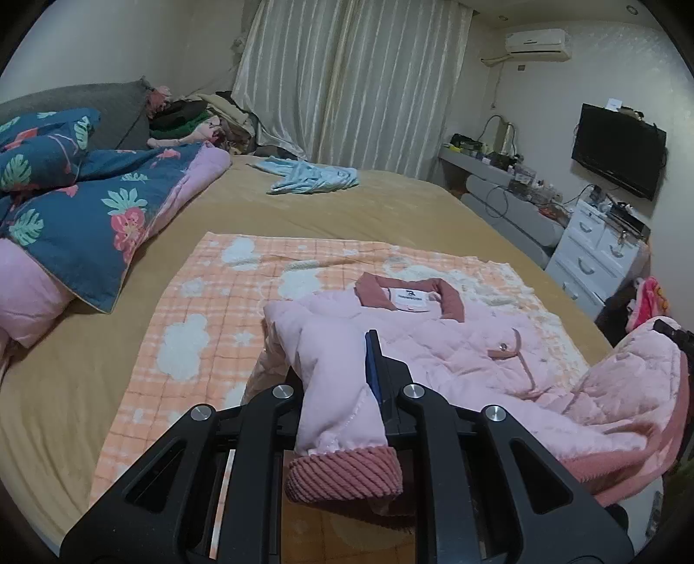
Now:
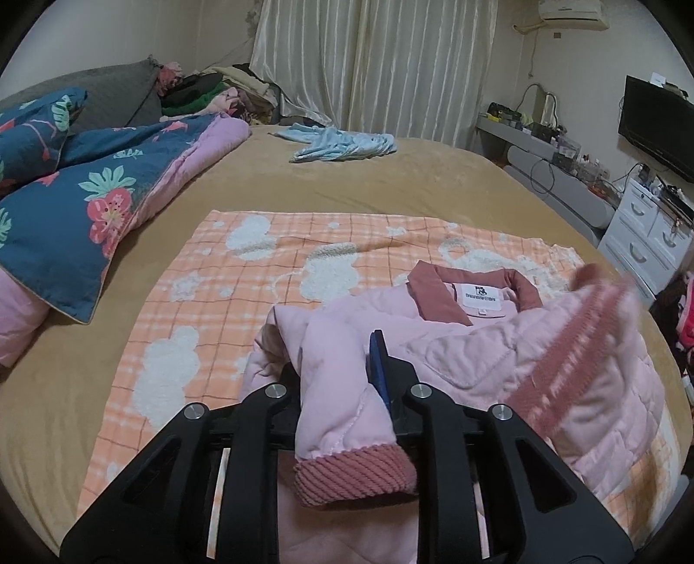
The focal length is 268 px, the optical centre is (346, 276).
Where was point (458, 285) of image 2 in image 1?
[392, 289]
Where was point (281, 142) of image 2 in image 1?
[258, 174]
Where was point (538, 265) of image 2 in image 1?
[467, 276]
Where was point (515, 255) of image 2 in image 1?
[447, 269]
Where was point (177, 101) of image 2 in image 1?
[165, 125]
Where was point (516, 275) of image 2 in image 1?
[441, 282]
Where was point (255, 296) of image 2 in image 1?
[246, 295]
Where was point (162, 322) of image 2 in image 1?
[176, 311]
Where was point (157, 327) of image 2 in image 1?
[172, 315]
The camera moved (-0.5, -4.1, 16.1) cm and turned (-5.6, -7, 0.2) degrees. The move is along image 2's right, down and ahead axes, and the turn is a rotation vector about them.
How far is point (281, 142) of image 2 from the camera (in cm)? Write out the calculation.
In image 1: (258, 174)
Lens distortion: too large to triangulate
Depth: about 103.9 cm
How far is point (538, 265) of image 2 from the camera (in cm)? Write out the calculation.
In image 1: (467, 276)
Lens distortion: too large to triangulate
Depth: about 48.4 cm
